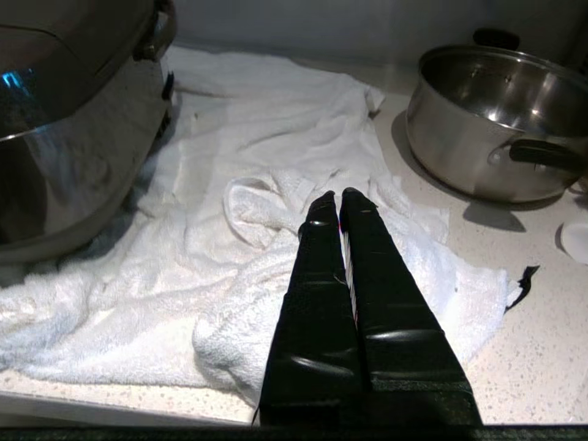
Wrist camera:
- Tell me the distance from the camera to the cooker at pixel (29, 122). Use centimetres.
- 26.1cm
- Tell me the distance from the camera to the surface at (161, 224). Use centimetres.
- 40.5cm
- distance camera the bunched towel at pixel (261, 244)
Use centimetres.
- 39.2cm
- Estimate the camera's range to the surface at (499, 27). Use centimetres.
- 62.8cm
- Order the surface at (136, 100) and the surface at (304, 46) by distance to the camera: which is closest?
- the surface at (136, 100)
